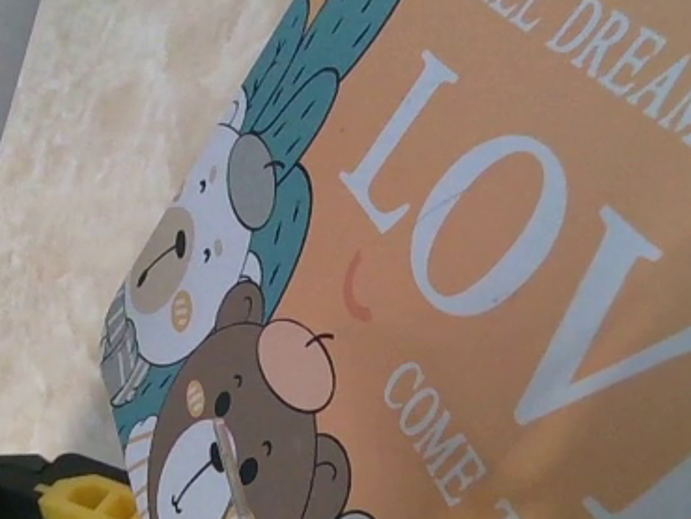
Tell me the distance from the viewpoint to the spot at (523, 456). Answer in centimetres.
Approximately 8.4cm.

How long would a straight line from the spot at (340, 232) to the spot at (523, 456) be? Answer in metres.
Approximately 0.048m.

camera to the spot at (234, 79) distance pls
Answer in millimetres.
Approximately 314mm.

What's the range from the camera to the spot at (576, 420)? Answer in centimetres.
Approximately 8.1cm.

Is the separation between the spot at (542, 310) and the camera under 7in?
Yes.

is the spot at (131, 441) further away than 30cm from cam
No.

